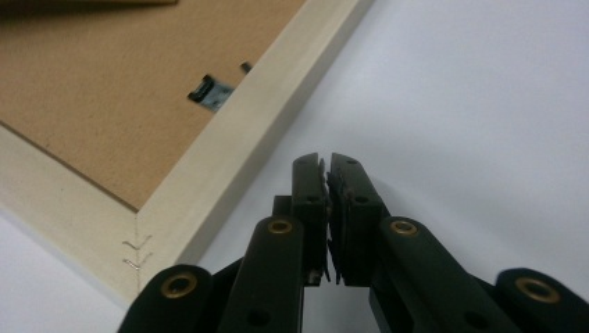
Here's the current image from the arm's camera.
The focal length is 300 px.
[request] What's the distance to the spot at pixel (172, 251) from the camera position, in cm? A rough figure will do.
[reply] 10 cm
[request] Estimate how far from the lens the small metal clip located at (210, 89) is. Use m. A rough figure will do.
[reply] 0.13 m
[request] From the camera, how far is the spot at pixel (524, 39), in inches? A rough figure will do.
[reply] 6 in
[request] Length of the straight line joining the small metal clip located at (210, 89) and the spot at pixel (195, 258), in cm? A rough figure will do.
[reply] 7 cm
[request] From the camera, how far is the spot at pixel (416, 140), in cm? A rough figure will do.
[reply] 13 cm
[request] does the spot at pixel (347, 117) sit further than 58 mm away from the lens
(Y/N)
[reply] Y
